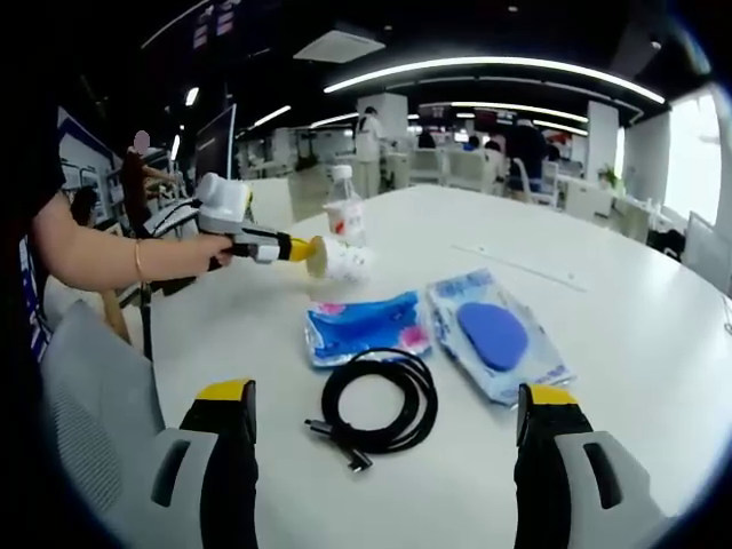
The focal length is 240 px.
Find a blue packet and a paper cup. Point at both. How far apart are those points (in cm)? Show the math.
Blue packet: at (341, 331), depth ≈ 26.3 cm
Paper cup: at (336, 260), depth ≈ 33.2 cm
Gap across the image ≈ 8.6 cm
Depth gap = 33.2 - 26.3 = 6.9 cm
Straight-line distance = √(gap across the image² + depth gap²) = √(8.6² + 6.9²) = 11.0 cm
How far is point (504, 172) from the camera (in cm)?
233.6
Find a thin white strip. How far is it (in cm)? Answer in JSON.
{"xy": [372, 74], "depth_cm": 351.5}
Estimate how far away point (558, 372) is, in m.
0.19
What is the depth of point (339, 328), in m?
0.26
